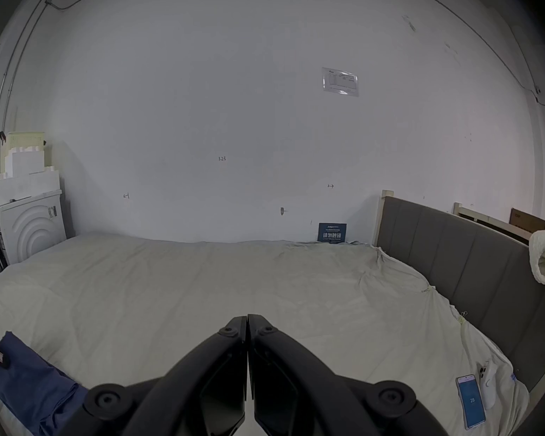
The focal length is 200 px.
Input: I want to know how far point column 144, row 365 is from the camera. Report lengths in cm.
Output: Around 28 cm.
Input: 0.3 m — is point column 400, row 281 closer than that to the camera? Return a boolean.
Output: False
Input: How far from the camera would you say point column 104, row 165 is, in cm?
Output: Around 98 cm.
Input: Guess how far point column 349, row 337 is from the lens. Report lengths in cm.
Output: Around 42 cm.
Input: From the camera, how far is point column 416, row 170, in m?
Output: Around 1.11 m.
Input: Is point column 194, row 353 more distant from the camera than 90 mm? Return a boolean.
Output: False
